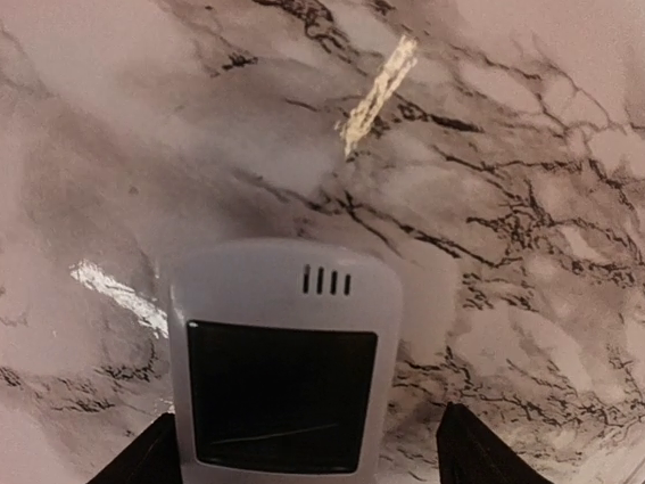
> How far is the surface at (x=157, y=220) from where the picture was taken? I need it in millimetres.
87 millimetres.
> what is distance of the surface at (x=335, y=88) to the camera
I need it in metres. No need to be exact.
0.08 metres.
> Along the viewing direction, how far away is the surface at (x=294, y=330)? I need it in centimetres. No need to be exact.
7 centimetres.
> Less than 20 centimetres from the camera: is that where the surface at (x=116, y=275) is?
Yes.
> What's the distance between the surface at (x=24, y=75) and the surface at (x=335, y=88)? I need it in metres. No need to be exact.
0.08 metres.
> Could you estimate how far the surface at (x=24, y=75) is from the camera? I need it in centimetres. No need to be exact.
8 centimetres.
